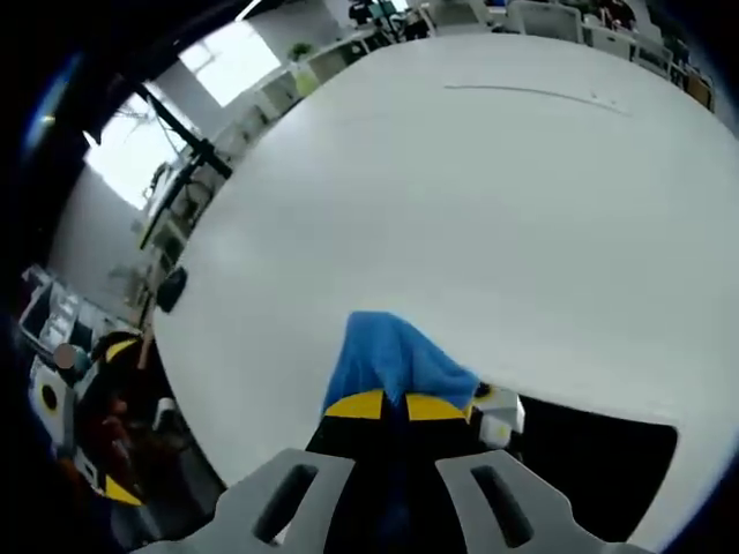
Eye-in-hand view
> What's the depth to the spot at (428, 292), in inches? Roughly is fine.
6 in.
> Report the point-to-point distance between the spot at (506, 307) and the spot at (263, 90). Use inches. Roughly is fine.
195 in.
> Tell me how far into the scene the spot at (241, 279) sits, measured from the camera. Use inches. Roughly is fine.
10 in.
